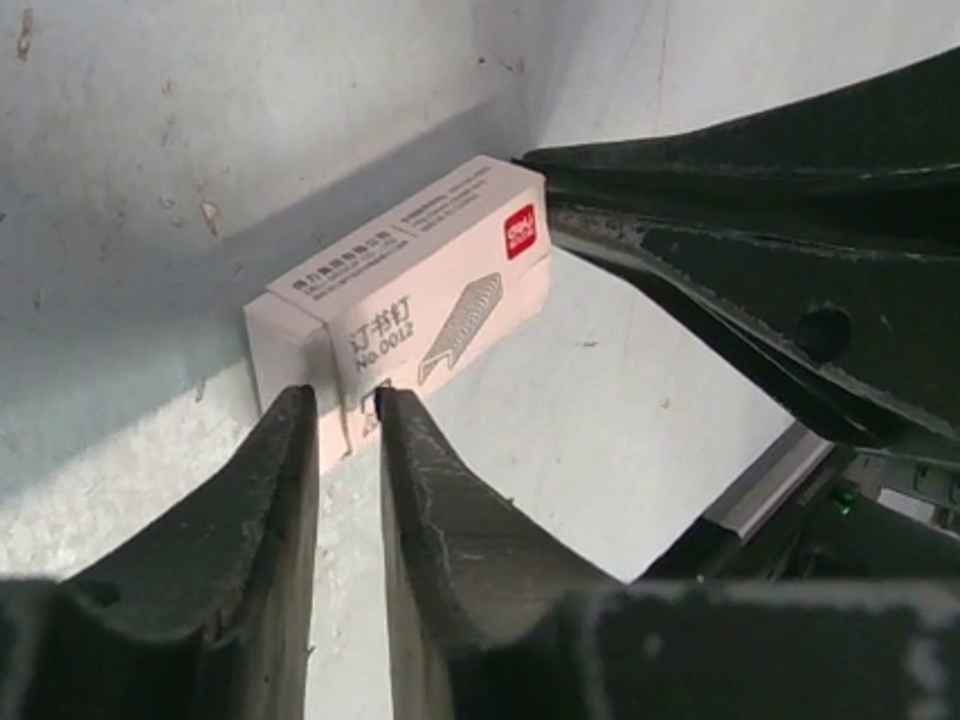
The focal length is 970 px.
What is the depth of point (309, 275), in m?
0.157
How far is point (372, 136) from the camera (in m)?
0.163
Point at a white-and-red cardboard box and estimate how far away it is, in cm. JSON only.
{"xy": [408, 298], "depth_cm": 15.7}
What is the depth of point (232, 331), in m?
0.156
